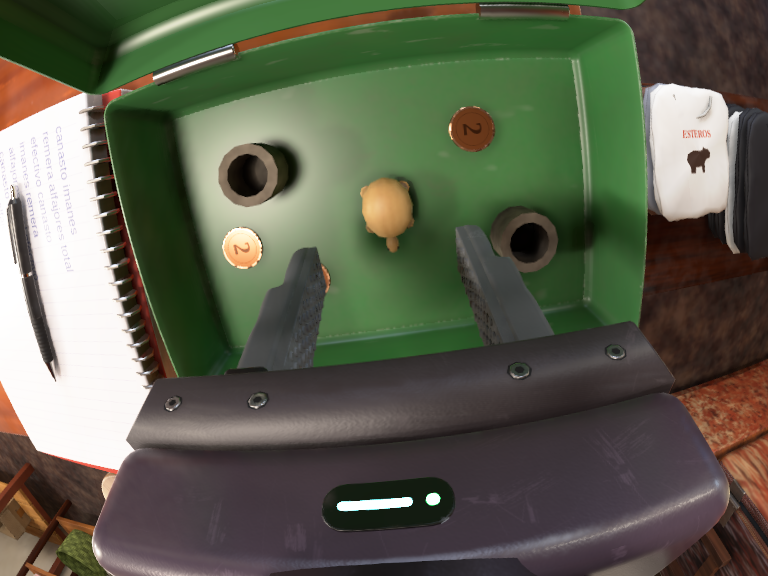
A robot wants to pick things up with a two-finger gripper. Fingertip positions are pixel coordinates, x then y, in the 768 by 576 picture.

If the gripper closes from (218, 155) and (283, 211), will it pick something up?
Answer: Yes

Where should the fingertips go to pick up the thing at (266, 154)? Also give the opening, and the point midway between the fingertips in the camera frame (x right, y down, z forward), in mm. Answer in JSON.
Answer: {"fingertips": [[246, 125], [269, 220]], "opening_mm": 53, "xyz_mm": [-67, -61, 197]}

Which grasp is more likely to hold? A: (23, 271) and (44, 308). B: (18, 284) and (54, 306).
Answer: B

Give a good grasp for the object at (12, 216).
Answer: [[15, 269], [41, 264]]

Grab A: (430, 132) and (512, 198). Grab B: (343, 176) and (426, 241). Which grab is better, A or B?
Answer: B

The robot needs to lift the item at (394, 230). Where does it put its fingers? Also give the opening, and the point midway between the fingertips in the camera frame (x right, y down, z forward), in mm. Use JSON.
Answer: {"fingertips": [[344, 218], [432, 208]], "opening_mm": 47, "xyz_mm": [2, -39, 206]}

